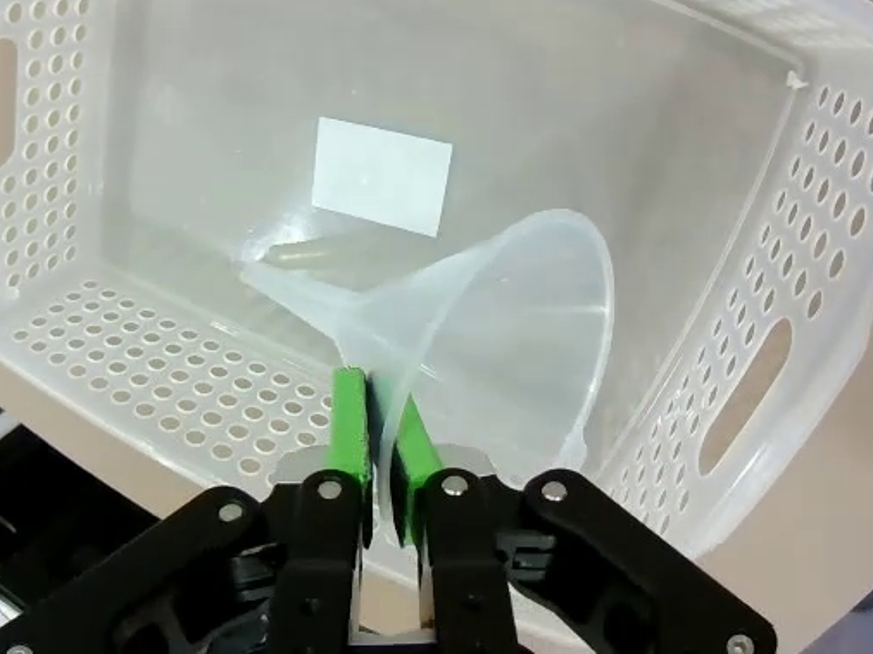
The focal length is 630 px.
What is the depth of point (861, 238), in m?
0.114
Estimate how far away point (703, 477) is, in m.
0.158
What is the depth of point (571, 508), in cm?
9.8
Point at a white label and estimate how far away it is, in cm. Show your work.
Location: (383, 176)
Endpoints: (315, 163), (445, 191)
Span in the image = sqrt((445 - 315)**2 + (191 - 163)**2) = 133 px
Real span ~ 5.0 cm
Depth = focal length * real span / span in the image = 630 * 5.0 / 133 = 23.7 cm
